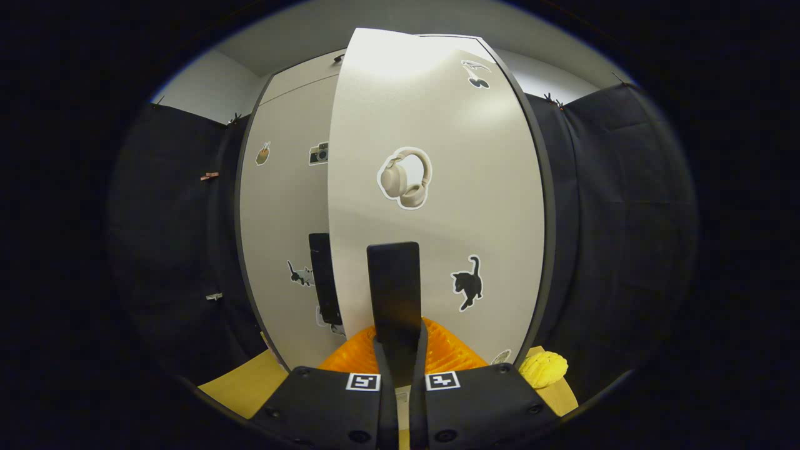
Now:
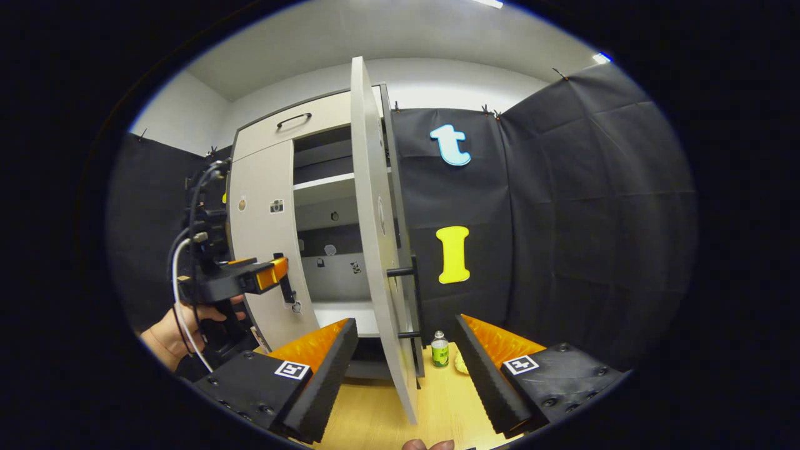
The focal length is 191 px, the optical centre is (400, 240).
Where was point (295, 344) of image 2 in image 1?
on the gripper
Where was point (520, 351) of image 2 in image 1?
on the gripper
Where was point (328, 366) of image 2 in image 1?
on the gripper
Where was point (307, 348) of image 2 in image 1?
on the gripper
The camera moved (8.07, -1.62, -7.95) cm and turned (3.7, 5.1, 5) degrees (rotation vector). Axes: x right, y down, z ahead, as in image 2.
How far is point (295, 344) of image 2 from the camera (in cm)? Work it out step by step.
In image 1: it moves with the camera, so can't triangulate
Depth by eye ≈ 8.4 cm
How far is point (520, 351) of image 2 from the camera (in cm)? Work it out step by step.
In image 1: it moves with the camera, so can't triangulate
Depth by eye ≈ 6.7 cm
